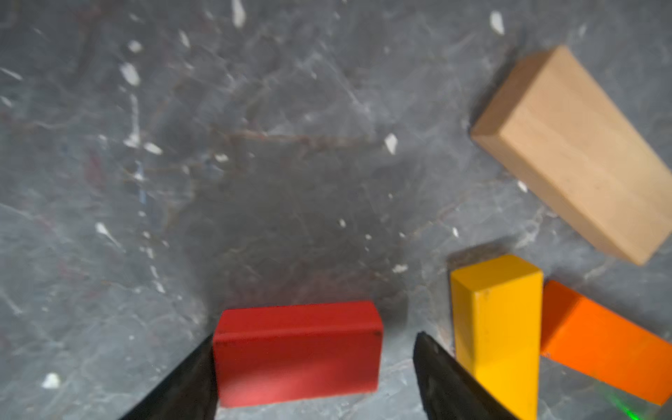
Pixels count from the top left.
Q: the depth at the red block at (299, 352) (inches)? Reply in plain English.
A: Along the camera's viewing axis, the red block at (299, 352) is 3.3 in out.
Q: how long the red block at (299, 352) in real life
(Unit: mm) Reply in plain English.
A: At its longest, the red block at (299, 352) measures roughly 58 mm.
